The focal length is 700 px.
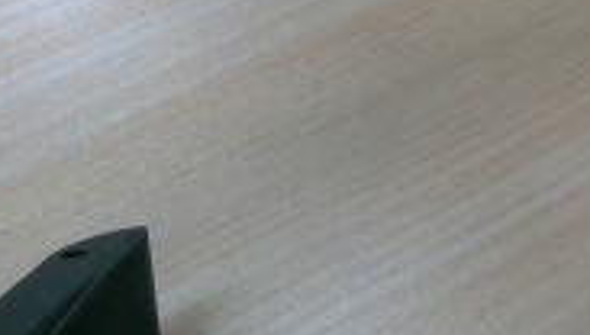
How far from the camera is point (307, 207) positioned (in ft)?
0.375

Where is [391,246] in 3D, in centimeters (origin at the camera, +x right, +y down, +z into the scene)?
(1.5, 1.2, 10.9)

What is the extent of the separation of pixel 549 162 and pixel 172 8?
0.253 feet

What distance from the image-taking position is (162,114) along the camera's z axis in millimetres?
128

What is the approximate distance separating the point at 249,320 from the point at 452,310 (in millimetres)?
30

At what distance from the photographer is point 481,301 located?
102 millimetres

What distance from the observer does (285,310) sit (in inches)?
4.14

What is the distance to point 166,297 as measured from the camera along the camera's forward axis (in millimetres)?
109

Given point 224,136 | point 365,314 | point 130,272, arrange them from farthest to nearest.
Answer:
point 224,136
point 365,314
point 130,272

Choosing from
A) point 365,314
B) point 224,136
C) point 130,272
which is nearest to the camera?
point 130,272

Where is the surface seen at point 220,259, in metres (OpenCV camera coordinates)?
(-0.011, 0.014, 0.111)

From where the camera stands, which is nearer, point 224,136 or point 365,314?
point 365,314

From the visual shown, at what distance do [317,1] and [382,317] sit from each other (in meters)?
0.066

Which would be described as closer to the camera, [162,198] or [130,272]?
[130,272]

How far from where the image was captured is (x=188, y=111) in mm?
127

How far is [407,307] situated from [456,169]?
0.026 metres

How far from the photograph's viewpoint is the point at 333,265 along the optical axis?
10.8cm

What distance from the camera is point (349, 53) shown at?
131 mm

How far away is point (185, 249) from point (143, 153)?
0.80 inches

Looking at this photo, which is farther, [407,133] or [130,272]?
[407,133]

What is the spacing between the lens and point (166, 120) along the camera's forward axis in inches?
4.98

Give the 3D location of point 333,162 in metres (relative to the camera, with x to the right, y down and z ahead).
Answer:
(0.007, -0.001, 0.118)
